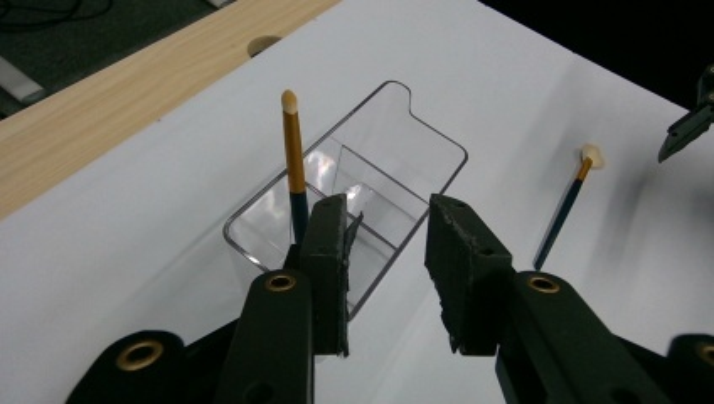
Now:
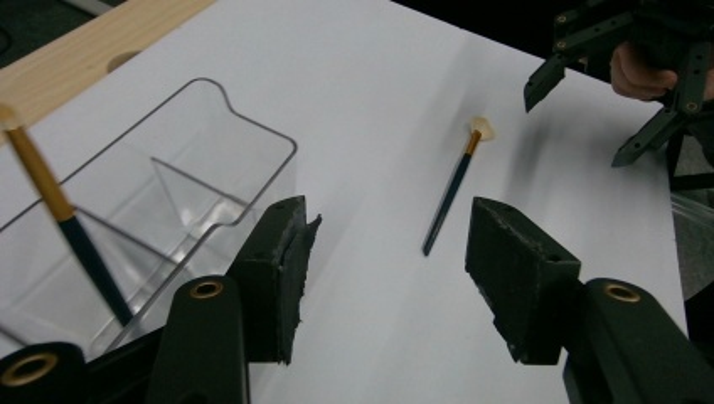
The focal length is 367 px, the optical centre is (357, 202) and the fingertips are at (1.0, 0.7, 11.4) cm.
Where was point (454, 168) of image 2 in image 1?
[565, 191]
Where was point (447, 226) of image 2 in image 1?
[555, 245]
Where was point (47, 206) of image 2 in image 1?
[289, 178]
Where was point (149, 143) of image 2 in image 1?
[345, 135]
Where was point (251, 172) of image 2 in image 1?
[424, 171]
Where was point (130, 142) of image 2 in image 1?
[334, 133]
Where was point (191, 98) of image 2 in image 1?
[384, 98]
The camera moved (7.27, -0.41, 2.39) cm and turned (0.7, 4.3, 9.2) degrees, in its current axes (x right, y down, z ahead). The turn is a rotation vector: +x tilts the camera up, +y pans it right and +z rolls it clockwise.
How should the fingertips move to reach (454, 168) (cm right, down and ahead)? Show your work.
In image 1: (565, 191)
Lens distortion: small
Without the rotation = (565, 191) rotated by (-0.7, -4.3, -9.2) degrees = (526, 166)
Disparity in x = 526 - 454 = 72 px
Pixels from centre = 526 - 357 = 169 px
Depth = (focal length * move right - pixels from centre * move ahead) / disparity = (367 * 7.27 - 169 * 2.39) / 72 = (2668.09 - 403.91) / 72 = 2264.18 / 72 = 31.4 cm
Right of the camera = (x - centre x) * depth / focal length = (454 - 357) * 31.4 / 367 = 8.3 cm
Down from the camera = (y - centre y) * depth / focal length = (168 - 202) * 31.4 / 367 = -2.9 cm
From the fingertips = (right, down, depth) - fingertips = (8.3, -2.9, 31.4) - (1.0, 0.7, 11.4) = (7.3, -3.6, 20.0) cm
If I closed now, would that point be between the fingertips? no
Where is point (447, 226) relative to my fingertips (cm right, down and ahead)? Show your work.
In image 1: (555, 245)
Lens distortion: small
Without the rotation = (555, 245) rotated by (-0.7, -4.3, -9.2) degrees = (525, 219)
Disparity in x = 525 - 447 = 78 px
Pixels from centre = 525 - 357 = 168 px
Depth = (focal length * move right - pixels from centre * move ahead) / disparity = (367 * 7.27 - 168 * 2.39) / 78 = (2668.09 - 401.52) / 78 = 2266.57 / 78 = 29.1 cm
Right of the camera = (x - centre x) * depth / focal length = (447 - 357) * 29.1 / 367 = 7.1 cm
Down from the camera = (y - centre y) * depth / focal length = (226 - 202) * 29.1 / 367 = 1.9 cm
From the fingertips = (right, down, depth) - fingertips = (7.1, 1.9, 29.1) - (1.0, 0.7, 11.4) = (6.1, 1.2, 17.7) cm
If I closed now, would that point be between the fingertips? no
